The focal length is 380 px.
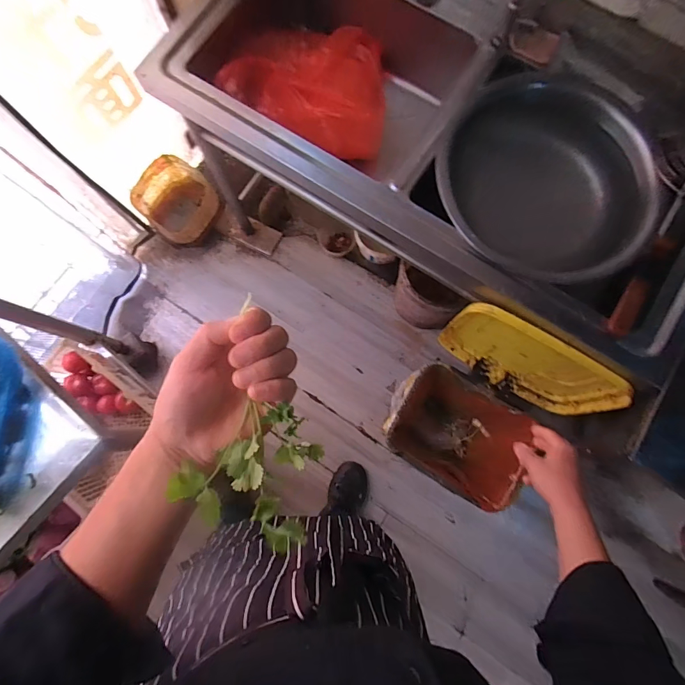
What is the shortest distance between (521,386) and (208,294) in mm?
1163

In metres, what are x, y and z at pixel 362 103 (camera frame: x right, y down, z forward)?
(0.048, -0.567, 0.912)

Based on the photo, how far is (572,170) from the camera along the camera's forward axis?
2.752ft

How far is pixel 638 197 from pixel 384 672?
904 millimetres

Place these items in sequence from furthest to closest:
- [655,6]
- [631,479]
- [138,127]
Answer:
1. [138,127]
2. [631,479]
3. [655,6]

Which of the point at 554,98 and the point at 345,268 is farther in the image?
the point at 345,268

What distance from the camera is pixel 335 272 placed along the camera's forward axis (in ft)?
4.95

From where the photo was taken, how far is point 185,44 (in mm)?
821

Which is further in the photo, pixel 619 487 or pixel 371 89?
pixel 619 487

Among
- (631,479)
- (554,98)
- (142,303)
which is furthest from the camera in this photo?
(142,303)

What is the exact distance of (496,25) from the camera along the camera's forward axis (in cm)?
78.0

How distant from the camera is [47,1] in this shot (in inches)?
35.91

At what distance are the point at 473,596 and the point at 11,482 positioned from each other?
1.39 metres

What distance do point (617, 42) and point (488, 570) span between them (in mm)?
1497

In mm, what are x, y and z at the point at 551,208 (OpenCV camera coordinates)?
(470, -302, 865)

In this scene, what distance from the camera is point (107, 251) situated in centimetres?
142.5

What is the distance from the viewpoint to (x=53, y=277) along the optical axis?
166.6 cm

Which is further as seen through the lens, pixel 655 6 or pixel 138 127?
pixel 138 127

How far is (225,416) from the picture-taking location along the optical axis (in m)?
0.32

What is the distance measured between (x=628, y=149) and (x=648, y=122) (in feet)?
0.17

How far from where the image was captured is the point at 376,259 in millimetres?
1469

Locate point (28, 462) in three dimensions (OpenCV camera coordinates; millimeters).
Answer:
(-432, 165, 528)

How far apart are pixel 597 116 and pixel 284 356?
2.992 feet
